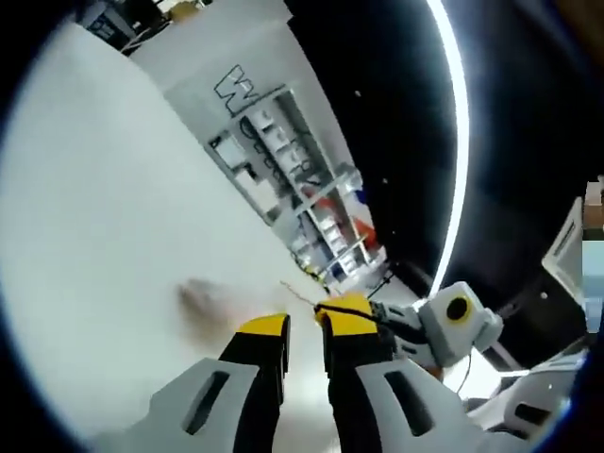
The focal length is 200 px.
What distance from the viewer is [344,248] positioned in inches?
169.64

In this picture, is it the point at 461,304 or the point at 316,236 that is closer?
the point at 461,304

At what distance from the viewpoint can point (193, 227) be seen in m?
0.265

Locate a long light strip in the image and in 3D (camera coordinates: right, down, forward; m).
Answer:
[461, 142], at (1.486, -0.801, 1.365)

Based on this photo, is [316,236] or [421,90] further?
[316,236]

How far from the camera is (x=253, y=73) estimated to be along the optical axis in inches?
81.04

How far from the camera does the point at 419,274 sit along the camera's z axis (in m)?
4.725

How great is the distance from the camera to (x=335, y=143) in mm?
3400

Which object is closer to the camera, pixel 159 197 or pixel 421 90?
pixel 159 197

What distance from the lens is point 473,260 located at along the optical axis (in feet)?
8.025

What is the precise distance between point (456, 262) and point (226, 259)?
3913 millimetres

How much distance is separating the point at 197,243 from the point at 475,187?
276.1 cm

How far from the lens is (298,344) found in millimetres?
296

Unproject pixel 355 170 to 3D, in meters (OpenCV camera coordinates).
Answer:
(0.840, -0.939, 3.247)

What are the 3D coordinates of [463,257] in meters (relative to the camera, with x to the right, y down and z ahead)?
(2.718, 0.541, 2.630)

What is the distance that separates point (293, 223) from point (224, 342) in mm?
2059

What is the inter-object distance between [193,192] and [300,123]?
98.32 inches

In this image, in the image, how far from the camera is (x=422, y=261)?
4320 mm
